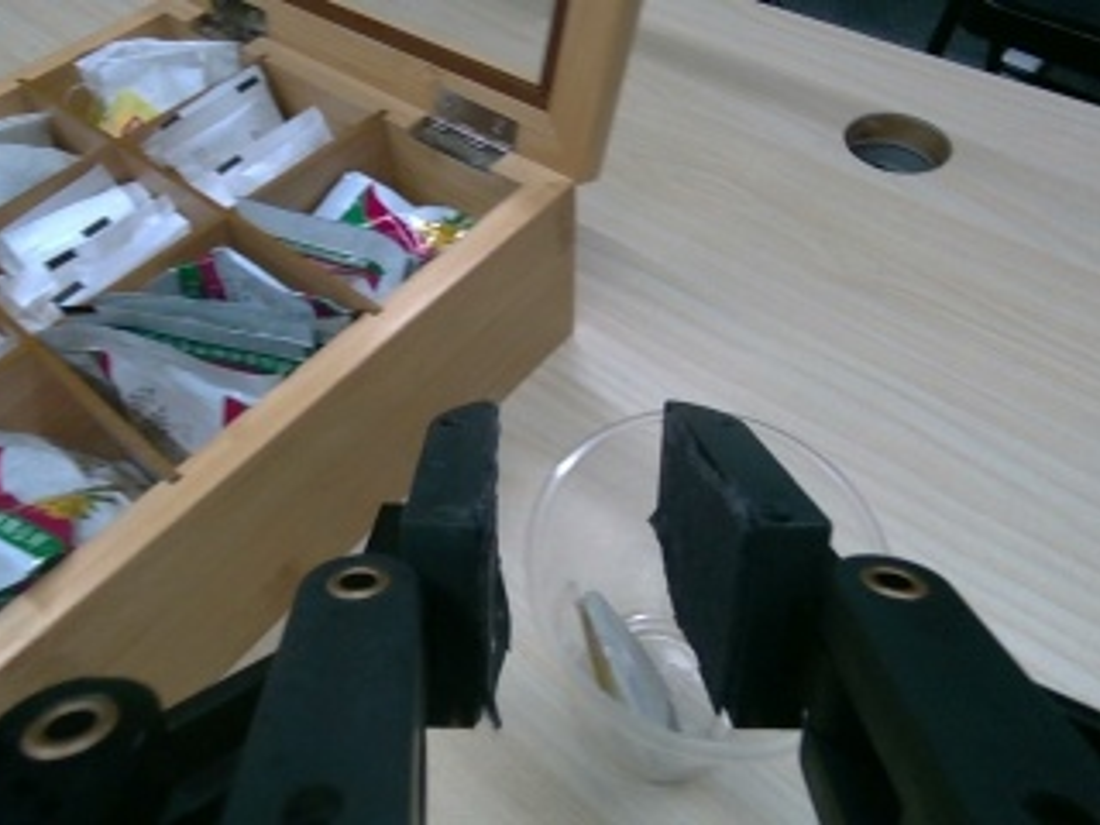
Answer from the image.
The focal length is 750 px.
* **depth at the metal hinge near (469, 128):** 26.0 cm
* **the metal hinge near (469, 128) width estimate:** 2.0 cm
* **the box depth estimate:** 18.6 cm
